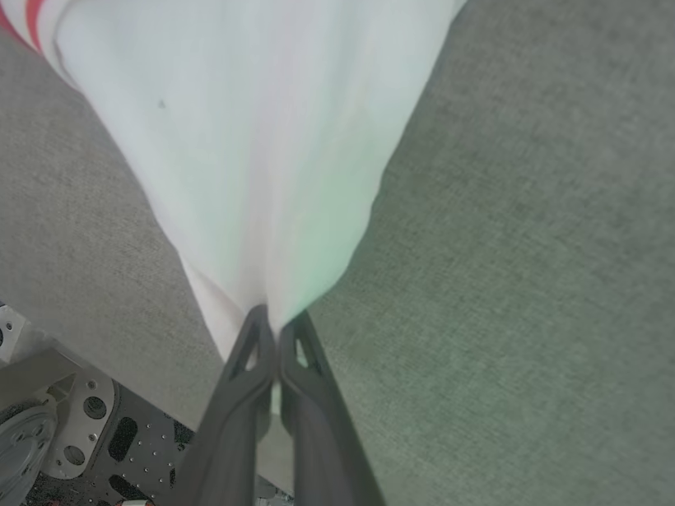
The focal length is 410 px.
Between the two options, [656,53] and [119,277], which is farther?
[119,277]

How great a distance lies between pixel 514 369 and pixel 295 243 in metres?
0.071

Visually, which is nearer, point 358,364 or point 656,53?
point 656,53

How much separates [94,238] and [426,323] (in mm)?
114

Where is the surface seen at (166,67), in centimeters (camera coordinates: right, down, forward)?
(-4.4, -4.9, 10.0)

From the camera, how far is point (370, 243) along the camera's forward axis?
11.8cm

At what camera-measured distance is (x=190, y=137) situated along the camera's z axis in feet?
0.335

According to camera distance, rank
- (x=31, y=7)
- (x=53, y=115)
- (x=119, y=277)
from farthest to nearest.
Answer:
1. (x=119, y=277)
2. (x=53, y=115)
3. (x=31, y=7)

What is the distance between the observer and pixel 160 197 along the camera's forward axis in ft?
0.347

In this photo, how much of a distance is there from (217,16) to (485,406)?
0.131 metres

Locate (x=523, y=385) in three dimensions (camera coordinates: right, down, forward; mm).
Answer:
(51, 37, 122)

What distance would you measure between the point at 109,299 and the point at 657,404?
0.561 ft

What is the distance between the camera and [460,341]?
0.400 ft

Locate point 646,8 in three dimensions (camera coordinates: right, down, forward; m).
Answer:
(0.068, -0.054, 0.097)

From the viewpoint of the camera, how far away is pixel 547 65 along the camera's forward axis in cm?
10.1

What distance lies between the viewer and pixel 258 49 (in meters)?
0.100

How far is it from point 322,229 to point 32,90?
105 mm

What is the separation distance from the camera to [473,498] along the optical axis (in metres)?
0.137

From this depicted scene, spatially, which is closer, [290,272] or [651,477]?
[290,272]

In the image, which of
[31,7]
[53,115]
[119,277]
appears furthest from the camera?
[119,277]

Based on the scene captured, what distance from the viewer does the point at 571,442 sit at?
0.124m

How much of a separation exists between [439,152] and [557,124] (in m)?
0.027

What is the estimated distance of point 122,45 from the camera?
98mm
